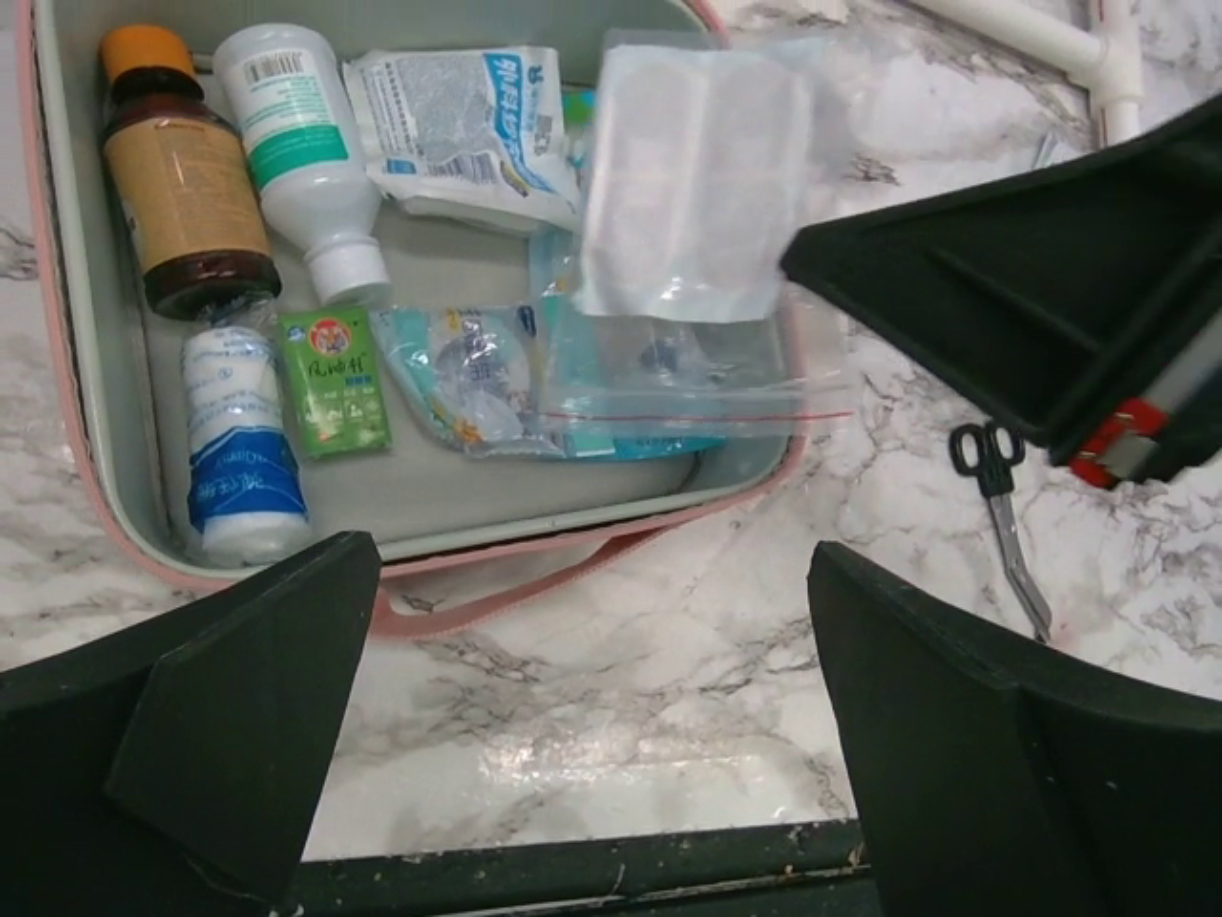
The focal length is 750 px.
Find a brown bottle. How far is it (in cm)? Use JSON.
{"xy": [176, 161], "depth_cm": 25.7}
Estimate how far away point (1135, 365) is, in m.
0.151
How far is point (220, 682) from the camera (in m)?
0.093
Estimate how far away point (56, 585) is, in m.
0.268
